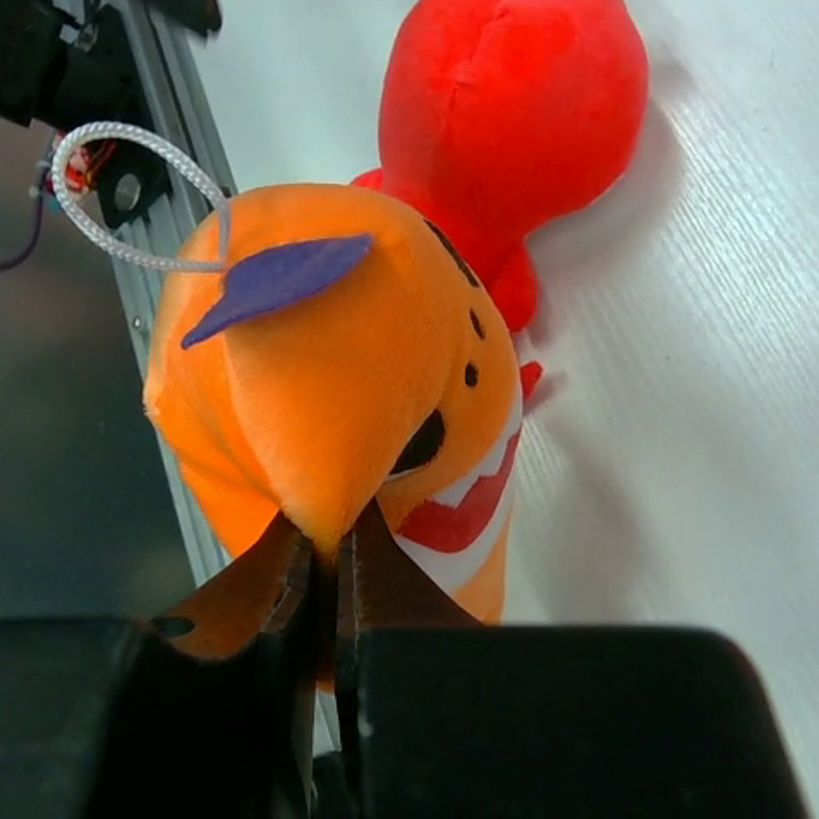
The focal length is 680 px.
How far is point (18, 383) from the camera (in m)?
0.595
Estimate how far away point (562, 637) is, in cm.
3.3
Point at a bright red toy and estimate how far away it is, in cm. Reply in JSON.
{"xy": [514, 93], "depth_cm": 25.7}
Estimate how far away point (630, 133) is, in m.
0.279
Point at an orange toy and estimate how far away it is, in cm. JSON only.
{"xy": [333, 373], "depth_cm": 11.9}
